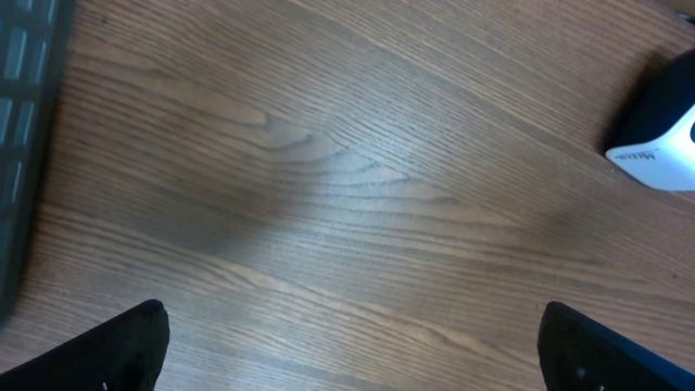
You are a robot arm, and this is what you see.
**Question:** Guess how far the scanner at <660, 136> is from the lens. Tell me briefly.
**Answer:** Depth: 298 millimeters.

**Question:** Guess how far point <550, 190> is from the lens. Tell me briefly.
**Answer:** Depth: 348 millimeters.

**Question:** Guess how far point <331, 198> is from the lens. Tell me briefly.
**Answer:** Depth: 303 millimeters.

